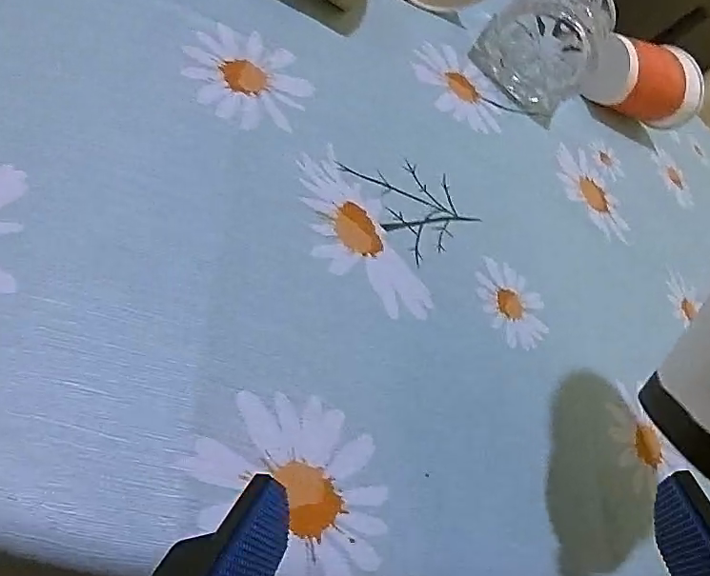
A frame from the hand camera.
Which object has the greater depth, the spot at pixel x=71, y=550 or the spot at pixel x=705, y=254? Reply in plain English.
The more distant is the spot at pixel x=705, y=254.
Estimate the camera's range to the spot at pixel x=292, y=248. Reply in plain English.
The camera is 19.4 cm from the spot at pixel x=292, y=248.
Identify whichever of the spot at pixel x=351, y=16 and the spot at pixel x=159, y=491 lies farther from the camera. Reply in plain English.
My answer is the spot at pixel x=351, y=16.
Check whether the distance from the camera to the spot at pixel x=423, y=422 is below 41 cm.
yes
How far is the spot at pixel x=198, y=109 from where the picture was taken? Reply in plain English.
The camera is 19.8 cm from the spot at pixel x=198, y=109.
